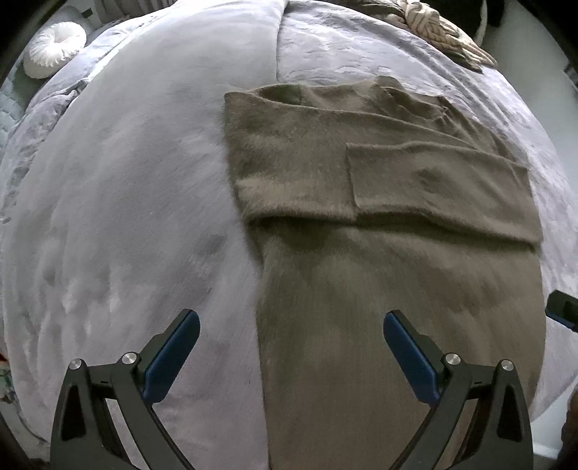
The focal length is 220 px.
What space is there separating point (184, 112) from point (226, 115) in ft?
0.166

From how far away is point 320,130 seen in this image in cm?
21.8

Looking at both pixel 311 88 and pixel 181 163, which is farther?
pixel 311 88

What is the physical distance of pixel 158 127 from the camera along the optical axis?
0.634 feet

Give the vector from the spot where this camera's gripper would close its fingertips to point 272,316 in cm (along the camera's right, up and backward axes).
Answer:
(-1.2, -2.2, -4.0)

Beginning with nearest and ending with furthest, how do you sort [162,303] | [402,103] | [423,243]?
1. [162,303]
2. [423,243]
3. [402,103]

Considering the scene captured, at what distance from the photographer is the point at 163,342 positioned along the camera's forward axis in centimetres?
7.5

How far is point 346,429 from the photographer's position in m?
0.134

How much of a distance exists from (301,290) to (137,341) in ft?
0.476

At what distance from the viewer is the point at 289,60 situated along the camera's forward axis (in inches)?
10.09

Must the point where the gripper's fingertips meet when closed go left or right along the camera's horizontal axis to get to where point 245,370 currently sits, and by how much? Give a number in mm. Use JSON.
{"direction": "left", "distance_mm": 34}

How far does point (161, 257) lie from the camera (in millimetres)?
159

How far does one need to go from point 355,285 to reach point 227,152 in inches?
6.79

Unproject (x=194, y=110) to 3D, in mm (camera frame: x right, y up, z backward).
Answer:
(-107, 154, -204)

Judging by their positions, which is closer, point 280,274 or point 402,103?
point 280,274

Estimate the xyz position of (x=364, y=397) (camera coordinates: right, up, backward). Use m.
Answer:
(0.063, -0.125, -0.145)

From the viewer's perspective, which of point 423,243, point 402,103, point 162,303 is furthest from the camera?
point 402,103

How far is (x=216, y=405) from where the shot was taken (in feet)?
0.422

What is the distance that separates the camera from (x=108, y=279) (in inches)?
6.00

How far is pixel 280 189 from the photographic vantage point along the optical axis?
20.1 cm

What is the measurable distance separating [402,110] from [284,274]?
0.841 ft

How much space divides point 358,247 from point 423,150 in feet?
0.499

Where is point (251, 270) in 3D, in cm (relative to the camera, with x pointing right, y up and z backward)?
(-3.1, -2.1, -18.3)

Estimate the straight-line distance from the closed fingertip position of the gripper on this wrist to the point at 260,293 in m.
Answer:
0.052

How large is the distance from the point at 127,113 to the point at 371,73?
1.182 ft

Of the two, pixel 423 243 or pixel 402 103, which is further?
pixel 402 103

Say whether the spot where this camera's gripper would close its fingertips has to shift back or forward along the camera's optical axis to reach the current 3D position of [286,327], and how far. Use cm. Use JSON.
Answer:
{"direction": "forward", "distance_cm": 3.7}
